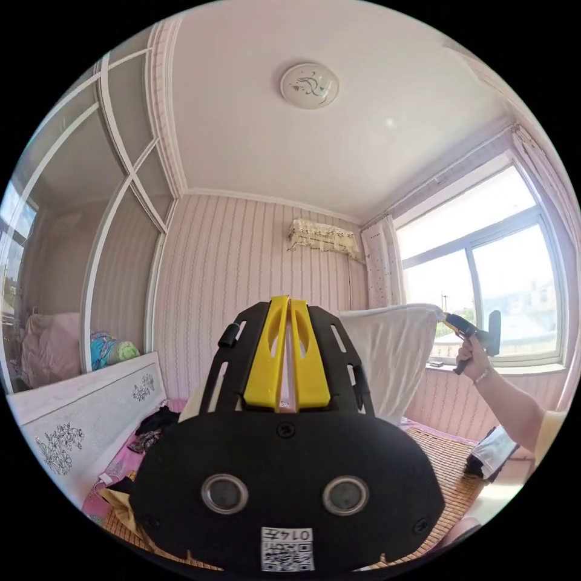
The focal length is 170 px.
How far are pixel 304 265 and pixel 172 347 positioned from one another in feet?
5.372

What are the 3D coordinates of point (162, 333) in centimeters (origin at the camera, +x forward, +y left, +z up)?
(133.7, 124.4, -34.7)

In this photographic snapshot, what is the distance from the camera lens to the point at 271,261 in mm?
1807

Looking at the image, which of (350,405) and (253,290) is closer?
(350,405)

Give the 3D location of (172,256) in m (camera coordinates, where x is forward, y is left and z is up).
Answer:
(1.428, 1.196, 0.399)

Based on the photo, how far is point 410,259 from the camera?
2.054 meters

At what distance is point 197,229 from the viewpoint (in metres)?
1.546

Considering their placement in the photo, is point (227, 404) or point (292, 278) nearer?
point (227, 404)

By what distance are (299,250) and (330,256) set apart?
424 millimetres

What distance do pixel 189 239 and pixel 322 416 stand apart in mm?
1912

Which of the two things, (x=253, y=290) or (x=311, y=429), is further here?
(x=253, y=290)

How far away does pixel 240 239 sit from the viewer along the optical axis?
5.600 ft

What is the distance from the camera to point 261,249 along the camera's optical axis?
1779mm

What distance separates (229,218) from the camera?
1.678m

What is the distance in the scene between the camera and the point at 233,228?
169.3cm

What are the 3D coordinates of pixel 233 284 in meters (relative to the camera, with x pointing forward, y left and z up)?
(1.646, 0.581, 0.122)

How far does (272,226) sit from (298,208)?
463mm

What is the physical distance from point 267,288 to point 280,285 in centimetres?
15.2

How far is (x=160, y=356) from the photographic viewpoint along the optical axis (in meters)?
1.299

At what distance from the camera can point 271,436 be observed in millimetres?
44

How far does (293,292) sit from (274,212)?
989 mm
